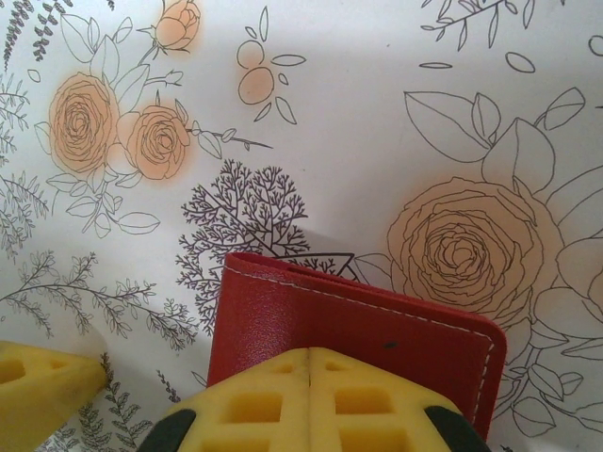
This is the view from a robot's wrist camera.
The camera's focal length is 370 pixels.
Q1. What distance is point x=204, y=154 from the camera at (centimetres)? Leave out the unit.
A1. 12.2

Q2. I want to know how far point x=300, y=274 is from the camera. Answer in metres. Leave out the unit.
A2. 0.097

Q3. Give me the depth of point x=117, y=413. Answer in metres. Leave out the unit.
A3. 0.145

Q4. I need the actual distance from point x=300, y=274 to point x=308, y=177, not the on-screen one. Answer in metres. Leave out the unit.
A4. 0.029

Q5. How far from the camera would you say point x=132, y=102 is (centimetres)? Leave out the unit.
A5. 13.4

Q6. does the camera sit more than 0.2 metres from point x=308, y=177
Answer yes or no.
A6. No.

